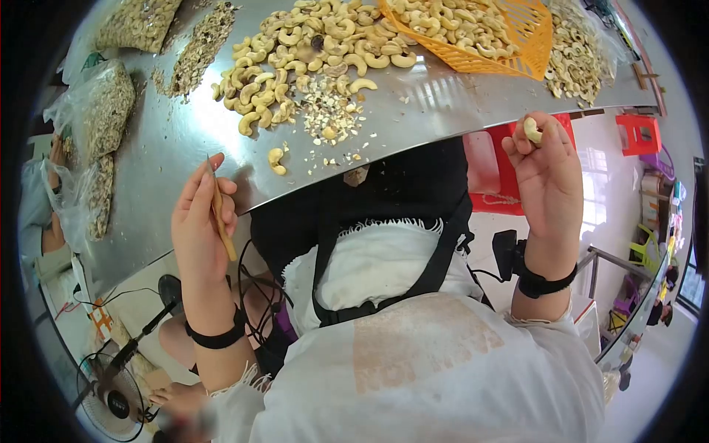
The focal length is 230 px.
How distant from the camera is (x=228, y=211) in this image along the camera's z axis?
19.6cm

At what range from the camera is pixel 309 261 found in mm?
333

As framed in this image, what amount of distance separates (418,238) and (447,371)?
0.204 metres

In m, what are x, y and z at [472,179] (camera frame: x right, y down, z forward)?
(0.437, -0.177, 0.847)

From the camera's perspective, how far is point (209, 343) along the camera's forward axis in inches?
7.46

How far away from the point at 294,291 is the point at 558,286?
14.06 inches

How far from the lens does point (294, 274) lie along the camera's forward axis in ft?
1.106

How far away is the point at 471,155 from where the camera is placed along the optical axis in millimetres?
804

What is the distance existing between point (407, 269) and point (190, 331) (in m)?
0.272

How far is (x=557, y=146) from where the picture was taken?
0.105 meters

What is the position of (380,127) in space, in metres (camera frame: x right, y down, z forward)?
(0.015, -0.096, 0.216)

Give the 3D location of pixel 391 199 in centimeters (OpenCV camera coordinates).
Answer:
(4.3, -3.7, 37.1)

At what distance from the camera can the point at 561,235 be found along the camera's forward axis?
0.444 feet

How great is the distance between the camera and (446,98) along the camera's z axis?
21.1 centimetres

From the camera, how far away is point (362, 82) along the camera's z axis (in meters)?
0.202
